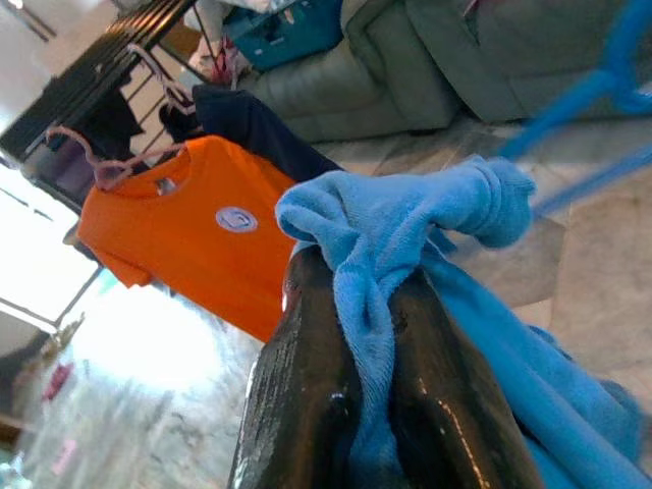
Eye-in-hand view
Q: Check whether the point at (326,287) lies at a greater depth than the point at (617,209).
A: no
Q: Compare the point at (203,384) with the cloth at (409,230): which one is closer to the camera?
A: the cloth at (409,230)
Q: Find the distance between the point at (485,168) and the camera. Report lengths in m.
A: approx. 0.091 meters
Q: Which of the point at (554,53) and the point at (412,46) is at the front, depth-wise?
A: the point at (554,53)
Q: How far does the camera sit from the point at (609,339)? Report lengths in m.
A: approx. 0.714 meters
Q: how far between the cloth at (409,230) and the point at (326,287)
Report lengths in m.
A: approx. 0.019 meters
